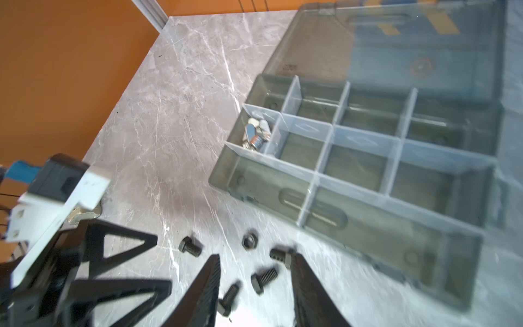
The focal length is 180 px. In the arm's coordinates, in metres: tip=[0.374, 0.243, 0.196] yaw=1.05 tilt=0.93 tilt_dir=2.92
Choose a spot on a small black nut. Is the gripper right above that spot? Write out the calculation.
Small black nut: pixel (249, 241)
Going straight down, the gripper lands at: (301, 249)
Offset right in the image ≈ -0.075 m
Offset up in the image ≈ 0.011 m
Image right, in the arm's axes = (cos(yaw), sin(yaw)) = (cos(1.05), sin(1.05)) = (0.498, 0.867)
Image up, in the arm's axes = (-sin(yaw), cos(yaw)) = (-0.867, 0.498)
Move = offset right × image right + offset up × image up = -0.075 × (0.498, 0.867) + 0.011 × (-0.867, 0.498) = (-0.047, -0.060) m
Target = tip + move = (0.374, 0.243) + (-0.047, -0.060) = (0.327, 0.183) m
Distance to move = √((-0.047)² + (-0.060)²) = 0.076 m
Lined up (within 0.02 m)? 0.076 ≥ 0.02, so no
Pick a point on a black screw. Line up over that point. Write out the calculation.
Black screw: pixel (186, 245)
Going straight down, the gripper lands at: (301, 249)
Offset right in the image ≈ -0.181 m
Offset up in the image ≈ 0.006 m
Image right, in the arm's axes = (cos(yaw), sin(yaw)) = (cos(1.05), sin(1.05)) = (0.498, 0.867)
Image up, in the arm's axes = (-sin(yaw), cos(yaw)) = (-0.867, 0.498)
Move = offset right × image right + offset up × image up = -0.181 × (0.498, 0.867) + 0.006 × (-0.867, 0.498) = (-0.095, -0.154) m
Target = tip + move = (0.374, 0.243) + (-0.095, -0.154) = (0.279, 0.089) m
Distance to move = √((-0.095)² + (-0.154)²) = 0.181 m
Lined up before moving (within 0.02 m)? 0.181 ≥ 0.02, so no
